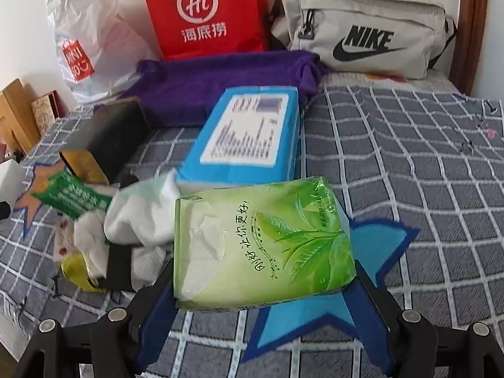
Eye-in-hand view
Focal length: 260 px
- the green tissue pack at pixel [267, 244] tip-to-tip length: 2.8 in
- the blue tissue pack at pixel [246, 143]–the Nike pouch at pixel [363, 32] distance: 13.7 in
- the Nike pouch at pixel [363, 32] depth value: 14.8 in
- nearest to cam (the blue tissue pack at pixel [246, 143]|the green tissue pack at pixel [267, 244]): the green tissue pack
